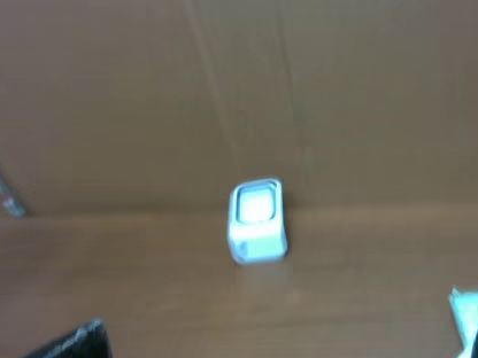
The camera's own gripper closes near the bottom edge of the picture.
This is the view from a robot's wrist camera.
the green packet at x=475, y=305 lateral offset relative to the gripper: right: 22.8cm
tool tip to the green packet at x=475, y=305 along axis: 29.7cm
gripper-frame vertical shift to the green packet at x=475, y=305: down: 23.5cm
